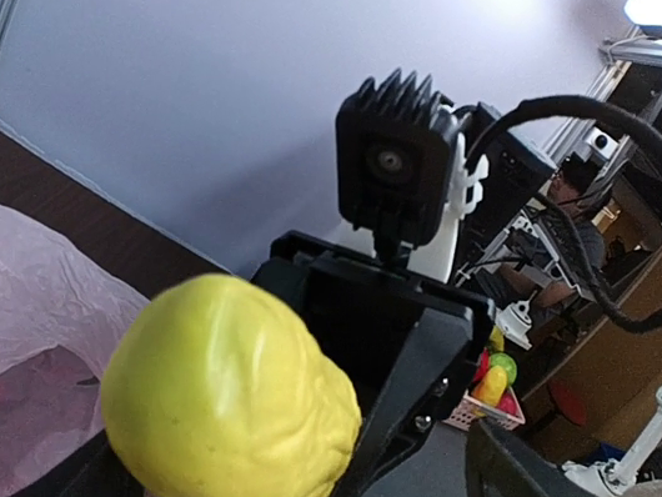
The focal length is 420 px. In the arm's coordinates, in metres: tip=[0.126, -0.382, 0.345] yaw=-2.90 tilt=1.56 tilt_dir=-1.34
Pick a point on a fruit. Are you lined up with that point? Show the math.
Fruit: pixel (229, 412)
Where the gripper would land if lowered vertically: (306, 443)
Offset right in the picture ≈ -0.030 m
Offset up in the picture ≈ -0.024 m (as if seen from straight overhead; perspective puts the point's pixel above the landing spot)
Picture right, in the arm's axes = (cos(yaw), sin(yaw)) = (cos(-2.90), sin(-2.90)) = (-0.971, -0.239)
Picture up, in the arm's axes = (-sin(yaw), cos(yaw)) = (0.239, -0.971)
Move = offset right × picture right + offset up × picture up = -0.030 × (-0.971, -0.239) + (-0.024) × (0.239, -0.971) = (0.023, 0.030) m
Target = tip + move = (0.126, -0.382) + (0.023, 0.030) = (0.149, -0.352) m
Length of the move = √(0.023² + 0.030²) = 0.038 m
Lined up (within 0.02 m)? 0.038 ≥ 0.02, so no
